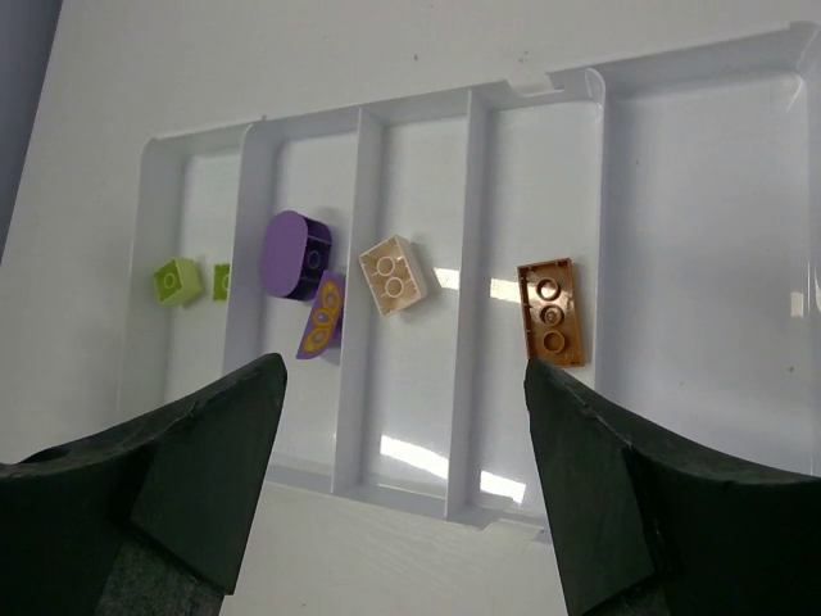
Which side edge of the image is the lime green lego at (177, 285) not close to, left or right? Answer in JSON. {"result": "right"}
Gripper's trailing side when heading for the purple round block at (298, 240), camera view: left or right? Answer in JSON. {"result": "right"}
